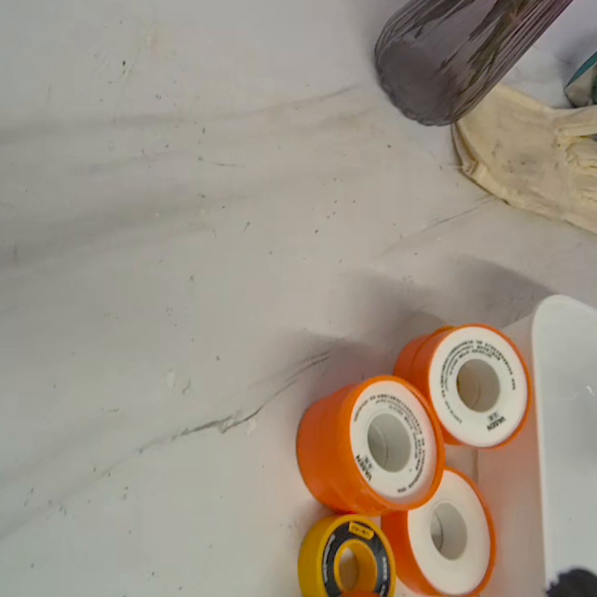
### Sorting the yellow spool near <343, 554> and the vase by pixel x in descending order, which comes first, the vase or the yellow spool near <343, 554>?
the vase

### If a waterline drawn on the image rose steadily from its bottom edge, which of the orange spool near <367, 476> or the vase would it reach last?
the vase

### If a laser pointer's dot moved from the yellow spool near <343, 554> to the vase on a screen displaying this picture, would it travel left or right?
right

